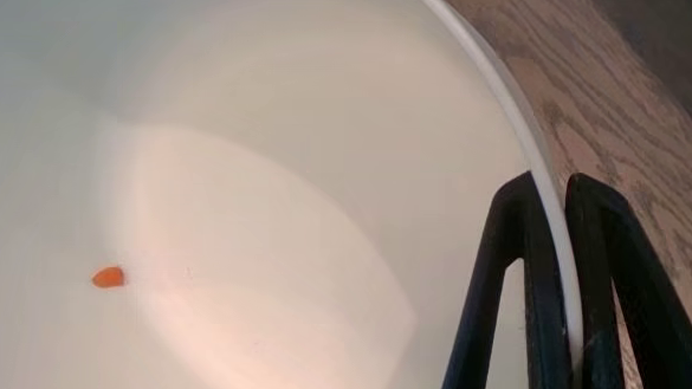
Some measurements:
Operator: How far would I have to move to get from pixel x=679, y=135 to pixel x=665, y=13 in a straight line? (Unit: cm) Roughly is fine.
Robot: about 14 centimeters
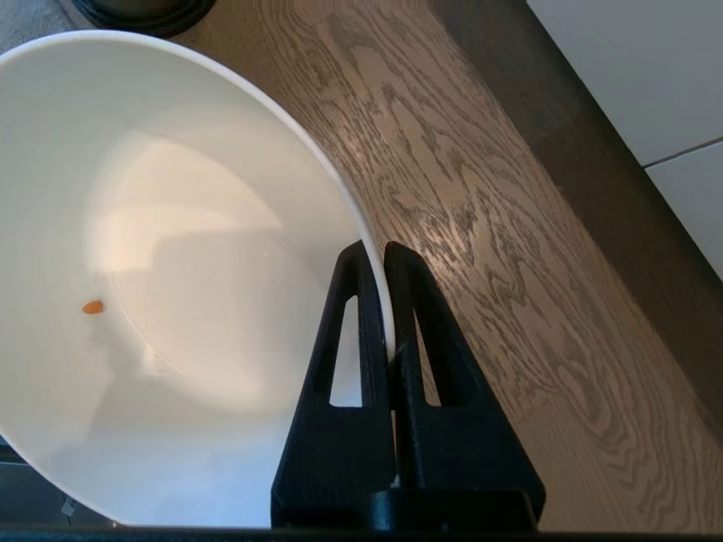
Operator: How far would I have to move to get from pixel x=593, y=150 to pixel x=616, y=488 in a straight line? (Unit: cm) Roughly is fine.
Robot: about 47 centimeters
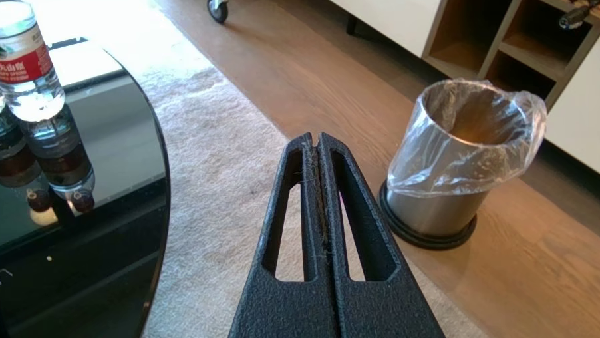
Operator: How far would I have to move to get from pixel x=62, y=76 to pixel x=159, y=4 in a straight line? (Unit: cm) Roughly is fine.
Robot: about 117 centimeters
